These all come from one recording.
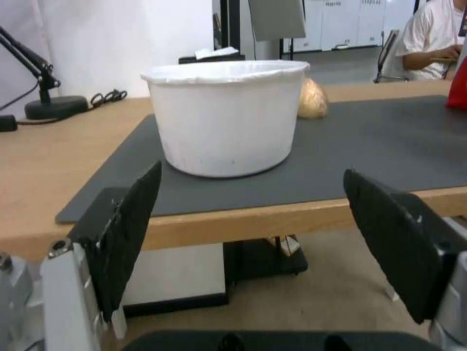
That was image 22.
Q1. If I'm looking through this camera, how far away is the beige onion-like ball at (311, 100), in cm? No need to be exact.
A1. 48 cm

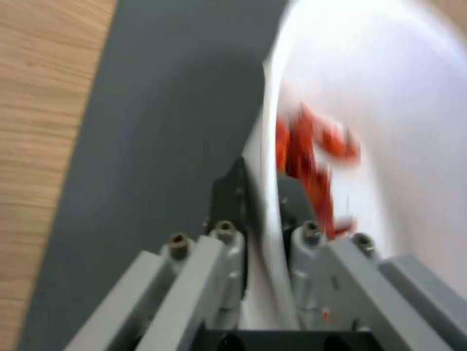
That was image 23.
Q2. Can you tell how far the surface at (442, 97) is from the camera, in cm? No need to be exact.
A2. 19 cm

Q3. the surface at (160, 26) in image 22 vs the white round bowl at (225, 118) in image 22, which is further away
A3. The surface at (160, 26) in image 22

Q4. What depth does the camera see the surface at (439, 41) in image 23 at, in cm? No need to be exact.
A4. 18 cm

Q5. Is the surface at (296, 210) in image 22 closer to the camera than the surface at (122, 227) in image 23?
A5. No

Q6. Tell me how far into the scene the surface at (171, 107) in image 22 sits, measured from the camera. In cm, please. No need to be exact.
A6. 26 cm

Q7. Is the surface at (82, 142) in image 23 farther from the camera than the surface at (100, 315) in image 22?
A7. Yes

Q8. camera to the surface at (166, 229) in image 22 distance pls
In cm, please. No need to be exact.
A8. 24 cm

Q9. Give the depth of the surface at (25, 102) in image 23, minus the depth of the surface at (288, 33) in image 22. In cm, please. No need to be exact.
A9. -168 cm

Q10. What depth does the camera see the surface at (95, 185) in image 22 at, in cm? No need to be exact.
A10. 30 cm

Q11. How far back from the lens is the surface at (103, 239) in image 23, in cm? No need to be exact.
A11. 15 cm

